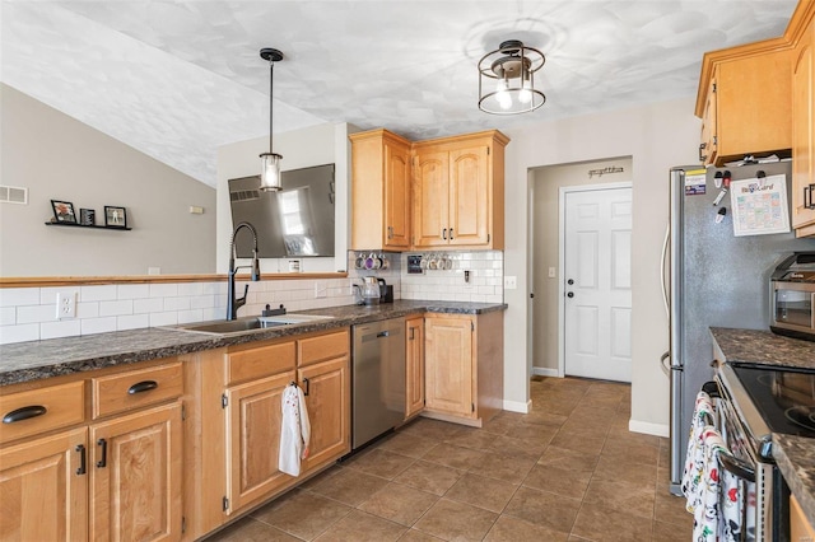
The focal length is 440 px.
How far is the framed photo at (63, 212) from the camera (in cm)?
460.7
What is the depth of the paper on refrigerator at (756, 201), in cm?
206.6
